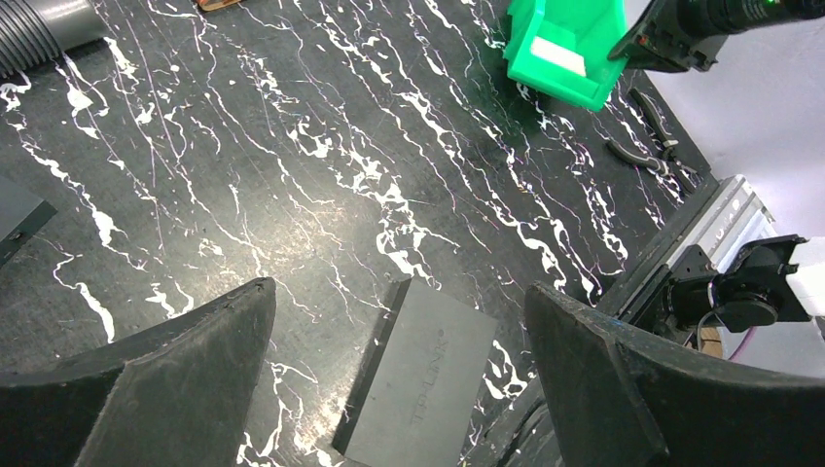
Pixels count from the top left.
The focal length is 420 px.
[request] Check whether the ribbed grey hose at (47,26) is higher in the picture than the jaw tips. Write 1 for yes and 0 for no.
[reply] 1
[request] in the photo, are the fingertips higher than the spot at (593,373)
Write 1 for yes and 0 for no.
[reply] 1
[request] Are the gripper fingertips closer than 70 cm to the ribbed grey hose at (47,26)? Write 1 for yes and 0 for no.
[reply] 1
